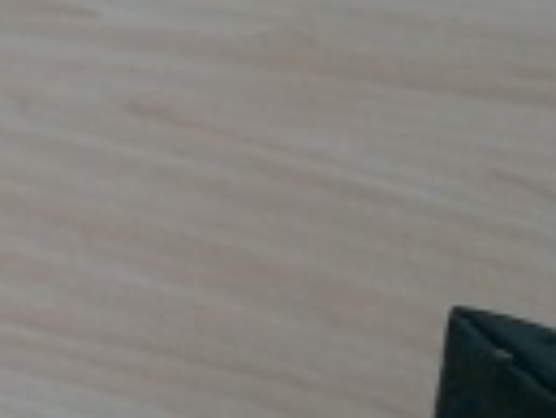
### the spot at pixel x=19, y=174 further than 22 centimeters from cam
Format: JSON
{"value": true}

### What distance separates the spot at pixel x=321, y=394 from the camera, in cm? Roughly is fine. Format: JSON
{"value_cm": 23}

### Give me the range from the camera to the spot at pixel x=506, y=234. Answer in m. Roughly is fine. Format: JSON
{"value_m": 0.28}

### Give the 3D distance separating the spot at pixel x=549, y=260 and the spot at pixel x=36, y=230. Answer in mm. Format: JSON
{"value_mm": 140}

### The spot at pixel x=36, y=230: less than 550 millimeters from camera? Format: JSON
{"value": true}

